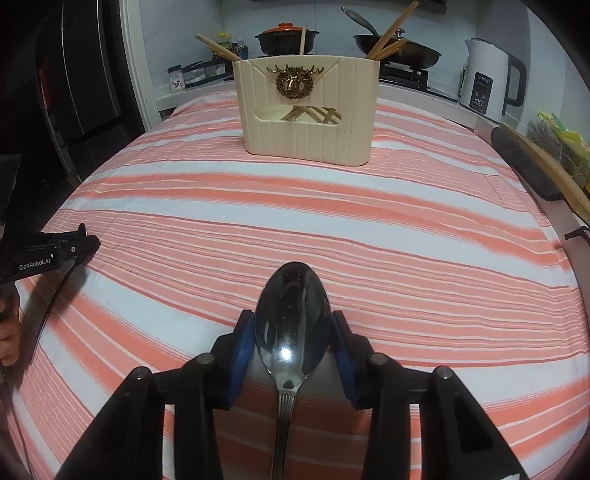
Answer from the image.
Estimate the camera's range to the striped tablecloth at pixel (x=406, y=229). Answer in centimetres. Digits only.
17.1
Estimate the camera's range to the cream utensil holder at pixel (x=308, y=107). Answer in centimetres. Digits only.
19.6
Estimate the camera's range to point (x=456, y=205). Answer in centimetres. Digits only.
18.8
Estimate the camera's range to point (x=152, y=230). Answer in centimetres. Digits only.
18.8
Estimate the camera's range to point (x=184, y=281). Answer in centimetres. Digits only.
15.0
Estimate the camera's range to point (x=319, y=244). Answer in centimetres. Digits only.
16.5
